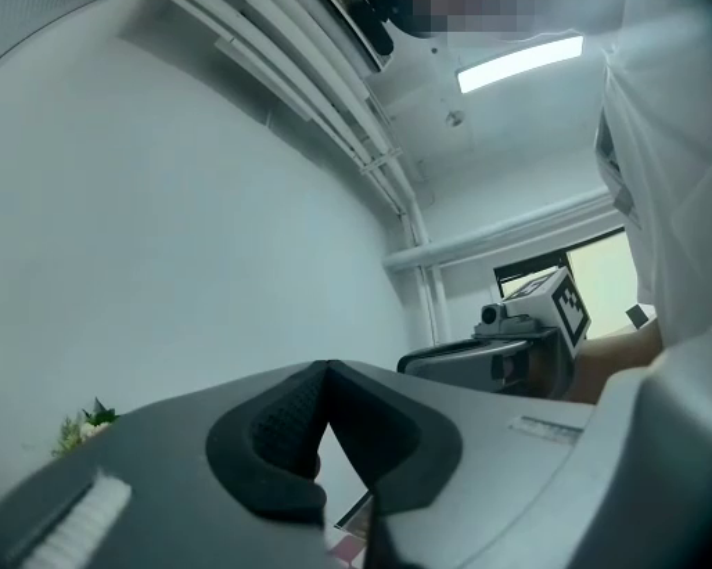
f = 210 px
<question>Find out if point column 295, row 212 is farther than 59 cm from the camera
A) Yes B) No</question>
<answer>A</answer>
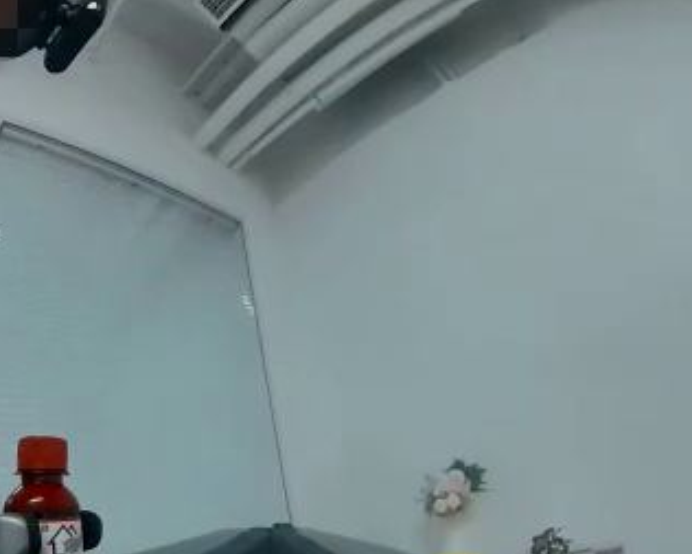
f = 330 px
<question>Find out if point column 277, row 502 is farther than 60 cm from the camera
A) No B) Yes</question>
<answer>B</answer>
